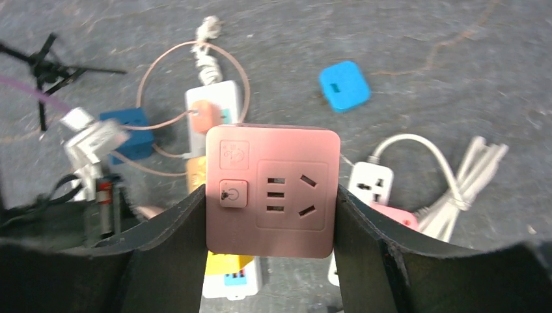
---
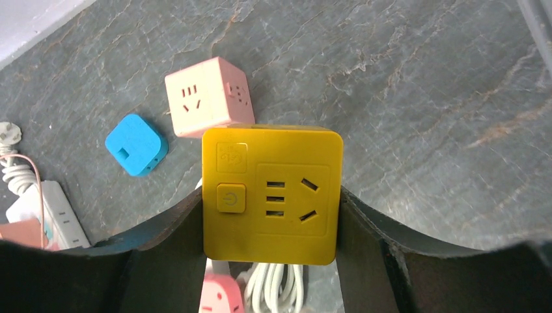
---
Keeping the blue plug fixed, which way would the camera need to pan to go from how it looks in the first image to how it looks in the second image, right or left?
right
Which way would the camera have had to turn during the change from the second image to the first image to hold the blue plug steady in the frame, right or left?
right
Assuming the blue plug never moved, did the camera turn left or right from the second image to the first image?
left
